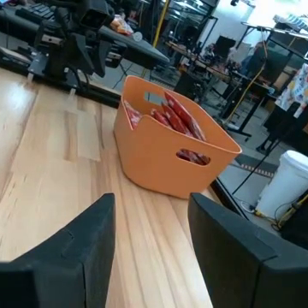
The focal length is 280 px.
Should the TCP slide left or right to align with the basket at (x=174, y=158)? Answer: right
